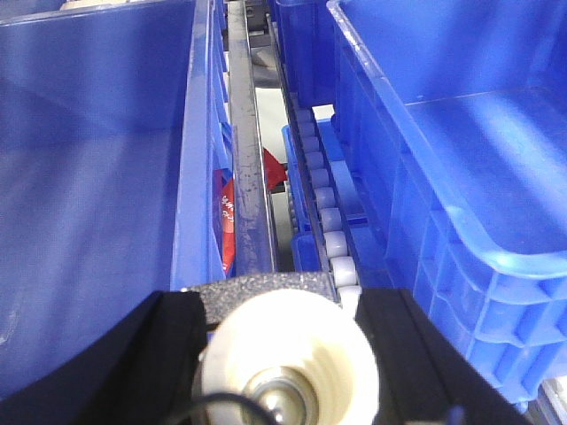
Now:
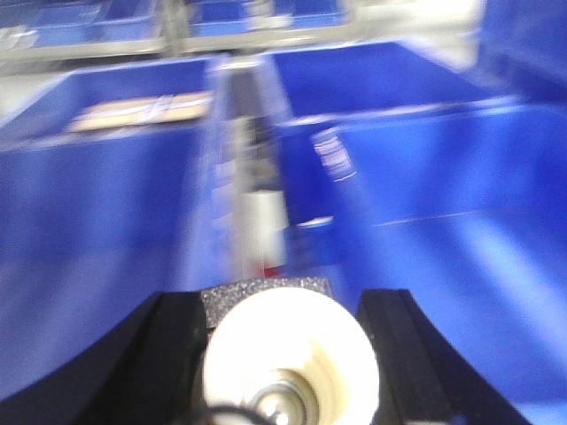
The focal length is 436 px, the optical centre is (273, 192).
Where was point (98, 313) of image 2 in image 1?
[104, 197]
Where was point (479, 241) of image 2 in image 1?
[495, 121]
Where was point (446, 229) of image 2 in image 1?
[460, 111]
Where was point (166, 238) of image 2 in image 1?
[167, 124]
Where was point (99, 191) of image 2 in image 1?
[92, 72]
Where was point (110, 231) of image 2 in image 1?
[108, 117]
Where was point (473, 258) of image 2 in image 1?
[487, 138]
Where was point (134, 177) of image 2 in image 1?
[128, 56]
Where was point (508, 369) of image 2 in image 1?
[518, 242]
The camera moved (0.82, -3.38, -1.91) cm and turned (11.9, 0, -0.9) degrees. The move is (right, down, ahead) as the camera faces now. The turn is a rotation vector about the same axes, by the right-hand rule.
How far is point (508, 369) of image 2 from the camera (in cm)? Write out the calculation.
Match in image 1: (518, 242)
Lens distortion: small
Without the rotation = (518, 242) rotated by (-11.9, 0, 0.9) degrees = (528, 342)
Shift in y = 342 - 369 = -27 px
Pixels from centre = 342 - 192 = 150 px
Depth = (focal length · move down - pixels from centre · move ahead) / shift = (436 · (-3.38) - 150 · (-1.91)) / (-27) = (-1473.68 - (-286.5)) / (-27) = -1187.18 / (-27) = 44.0 cm
